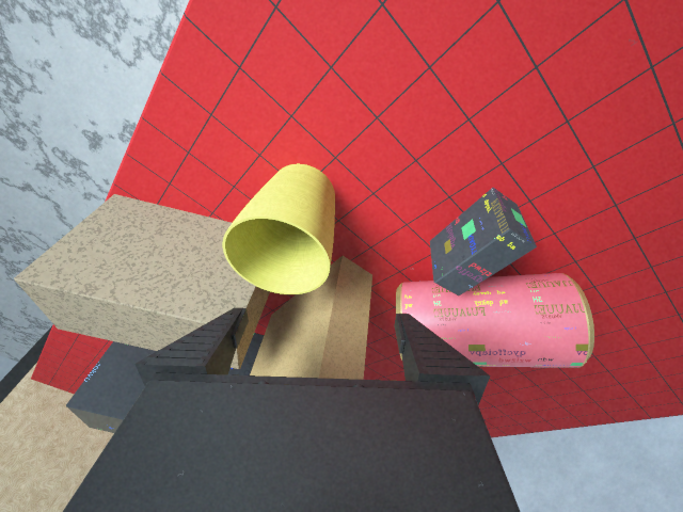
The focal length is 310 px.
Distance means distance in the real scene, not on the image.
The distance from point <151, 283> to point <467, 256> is 8 inches.
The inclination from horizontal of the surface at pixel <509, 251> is 0 degrees.
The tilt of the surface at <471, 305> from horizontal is 75 degrees.
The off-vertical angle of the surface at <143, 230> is 0 degrees.
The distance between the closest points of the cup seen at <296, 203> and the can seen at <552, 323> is 3 inches.
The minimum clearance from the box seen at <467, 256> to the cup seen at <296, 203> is 3 inches.
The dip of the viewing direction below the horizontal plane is 45 degrees.
